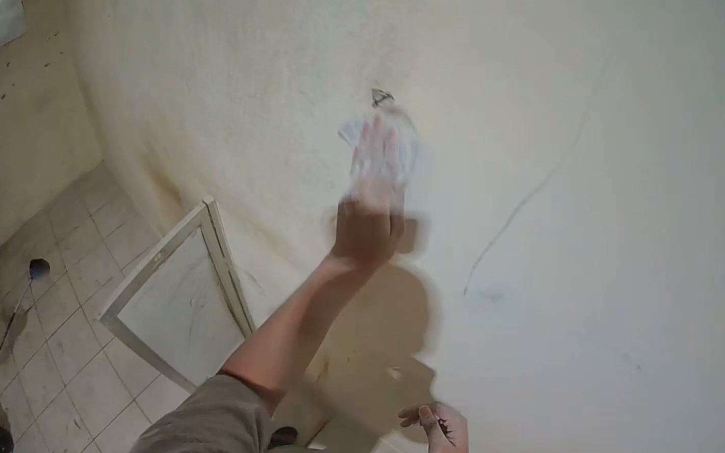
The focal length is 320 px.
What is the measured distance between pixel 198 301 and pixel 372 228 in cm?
76.7

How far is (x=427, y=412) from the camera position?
1.177 ft

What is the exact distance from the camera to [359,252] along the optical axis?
1.184 feet

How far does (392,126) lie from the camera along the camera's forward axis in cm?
33.1

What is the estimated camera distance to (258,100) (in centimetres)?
45.3

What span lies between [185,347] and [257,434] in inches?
29.80

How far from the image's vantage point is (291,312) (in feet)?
1.204

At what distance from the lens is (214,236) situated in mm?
837

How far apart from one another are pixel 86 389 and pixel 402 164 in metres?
1.691

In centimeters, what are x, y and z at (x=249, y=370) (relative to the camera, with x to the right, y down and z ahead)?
(-14.8, 18.7, 36.1)

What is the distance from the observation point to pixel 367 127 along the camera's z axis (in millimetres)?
351

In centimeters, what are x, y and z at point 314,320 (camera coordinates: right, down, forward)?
(-5.9, 11.5, 37.0)

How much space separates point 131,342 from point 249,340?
48.1cm

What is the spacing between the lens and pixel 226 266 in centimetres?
94.2

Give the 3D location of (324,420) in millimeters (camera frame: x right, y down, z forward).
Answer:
(-165, 865, 1205)

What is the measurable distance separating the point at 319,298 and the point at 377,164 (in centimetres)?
16.9

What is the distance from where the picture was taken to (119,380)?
1018 mm
